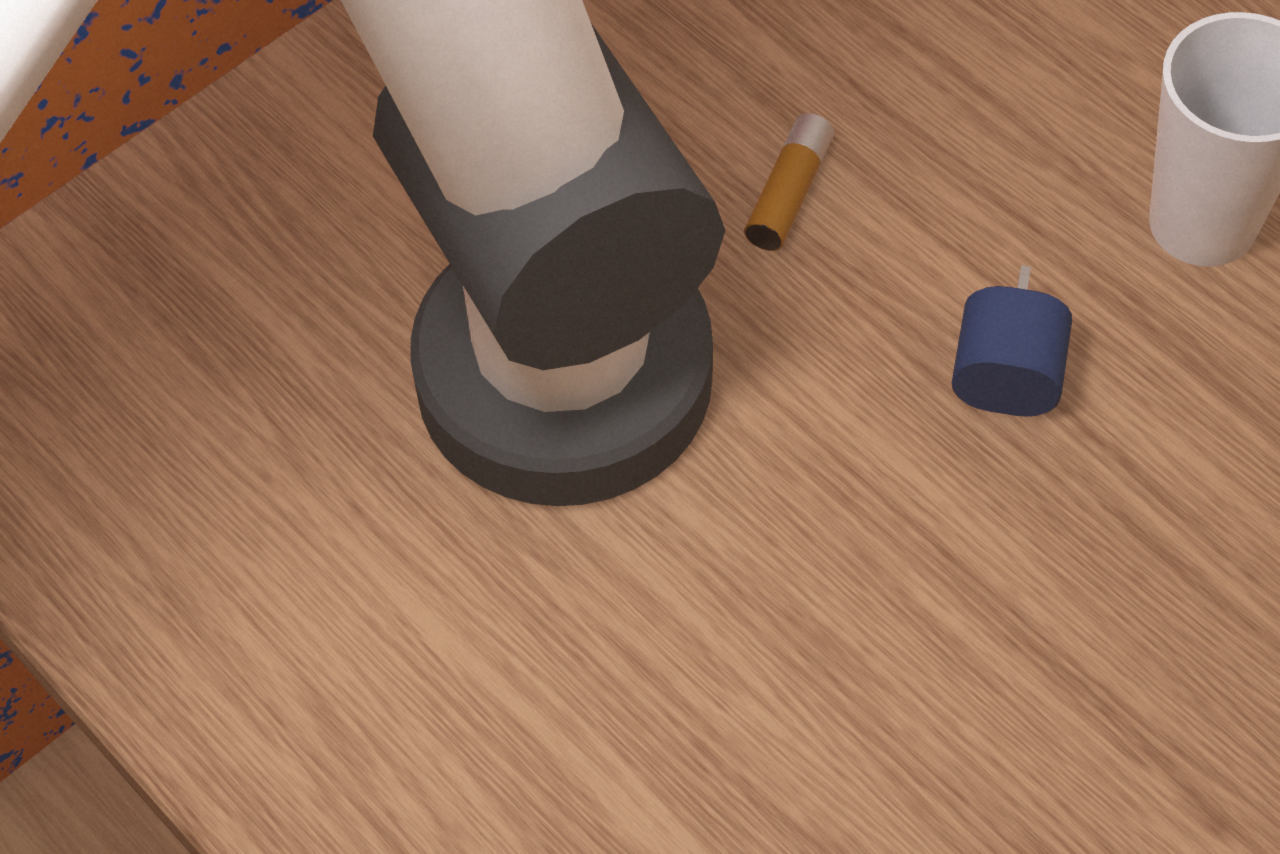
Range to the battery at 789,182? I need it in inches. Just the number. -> 41.4
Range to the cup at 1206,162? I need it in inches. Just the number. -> 38.5
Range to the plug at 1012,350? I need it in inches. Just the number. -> 38.6
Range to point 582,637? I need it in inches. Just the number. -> 37.9
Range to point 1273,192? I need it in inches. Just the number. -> 39.5
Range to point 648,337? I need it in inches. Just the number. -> 39.0
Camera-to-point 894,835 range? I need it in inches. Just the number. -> 36.1
